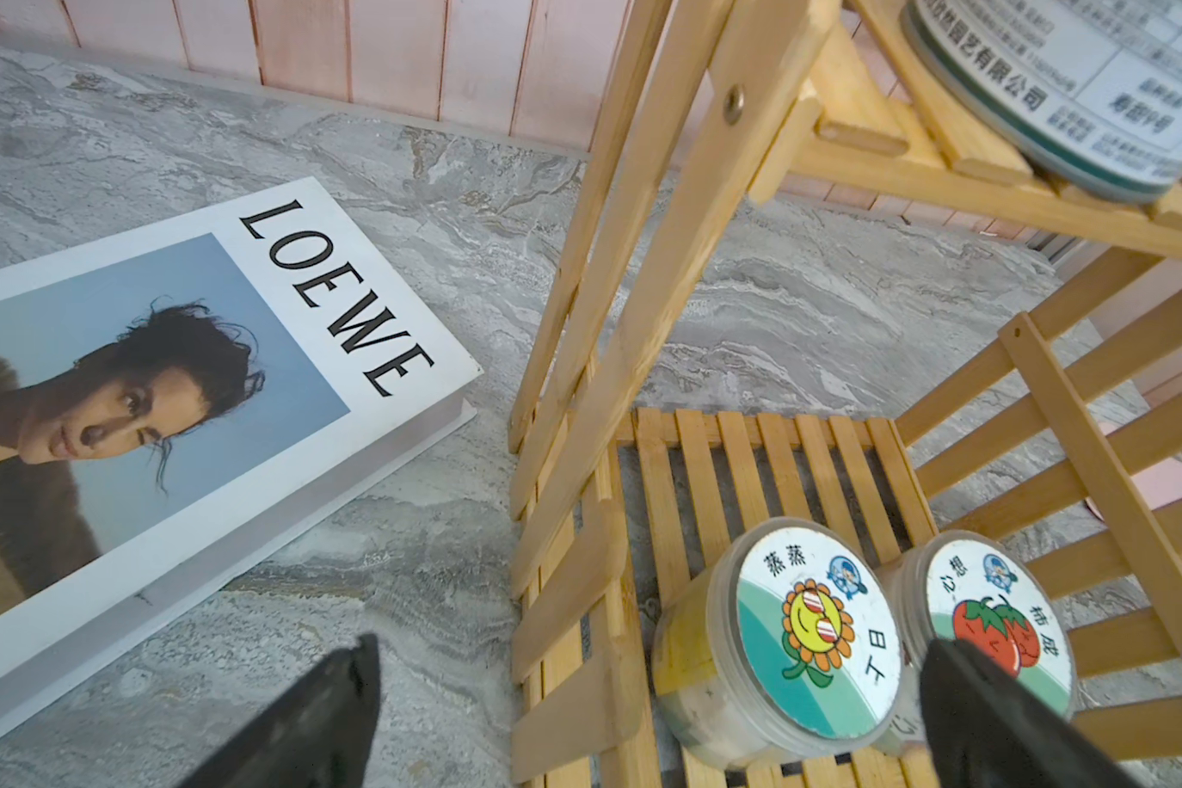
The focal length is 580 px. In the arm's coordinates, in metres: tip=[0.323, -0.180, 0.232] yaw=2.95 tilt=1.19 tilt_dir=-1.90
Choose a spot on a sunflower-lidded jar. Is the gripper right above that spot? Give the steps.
Sunflower-lidded jar: pixel (776, 640)
Spot straight below the gripper: (487, 779)
Gap right in the image ≈ 0.089 m
Gap up in the image ≈ 0.035 m
Image right, in the arm's axes = (cos(yaw), sin(yaw)) = (cos(2.95), sin(2.95)) = (-0.982, 0.190)
Image up, in the arm's axes = (-sin(yaw), cos(yaw)) = (-0.190, -0.982)
Move = gap right × image right + gap up × image up = 0.089 × (-0.982, 0.190) + 0.035 × (-0.190, -0.982) = (-0.094, -0.017) m
Goal = tip + move = (0.323, -0.180) + (-0.094, -0.017) = (0.229, -0.197) m
Length of the move = √((-0.094)² + (-0.017)²) = 0.096 m
Lined up (within 0.02 m)? 0.096 ≥ 0.02, so no
